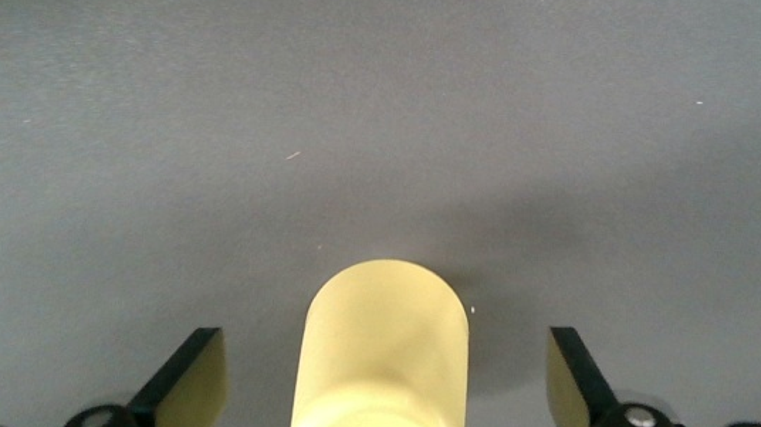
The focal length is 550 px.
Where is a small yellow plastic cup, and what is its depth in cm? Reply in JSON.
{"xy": [381, 396], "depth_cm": 17.3}
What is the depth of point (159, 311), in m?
0.254
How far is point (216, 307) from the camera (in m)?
0.254
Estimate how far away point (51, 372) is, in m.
0.258
